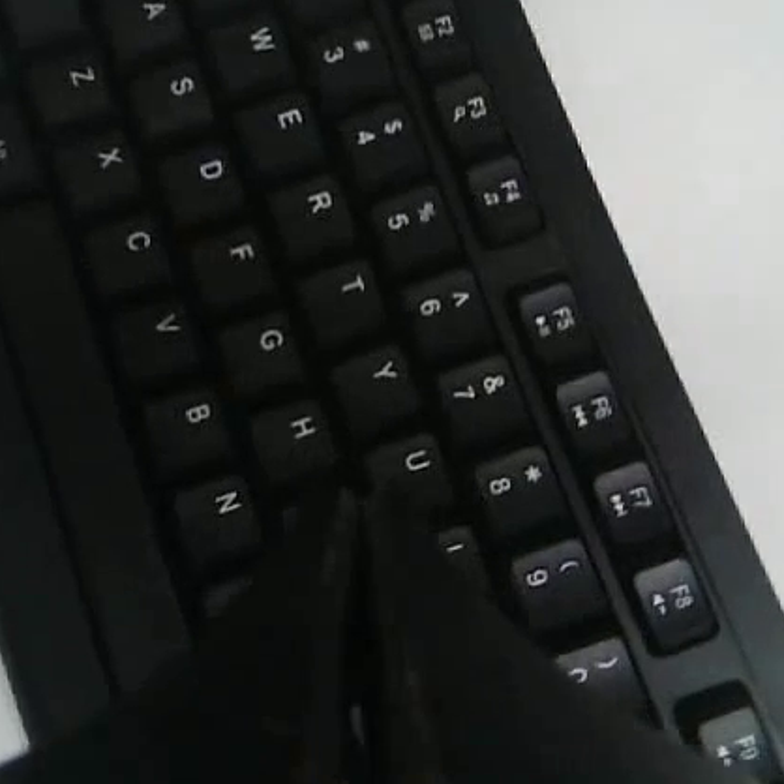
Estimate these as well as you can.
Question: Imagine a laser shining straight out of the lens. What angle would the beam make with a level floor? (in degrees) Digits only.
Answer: 82

